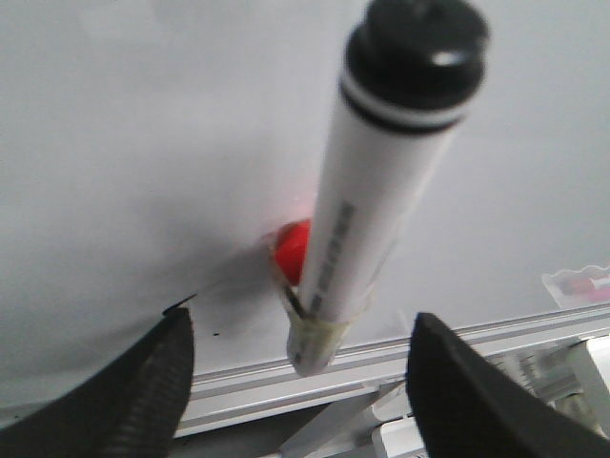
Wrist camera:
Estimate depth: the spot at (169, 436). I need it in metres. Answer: 0.105 m
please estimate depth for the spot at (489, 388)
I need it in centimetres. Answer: 8.2 cm
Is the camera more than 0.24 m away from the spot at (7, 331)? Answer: No
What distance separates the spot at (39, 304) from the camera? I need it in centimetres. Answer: 11.4 cm
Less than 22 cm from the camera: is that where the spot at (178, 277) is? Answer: Yes
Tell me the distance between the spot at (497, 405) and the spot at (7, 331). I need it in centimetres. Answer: 11.6 cm
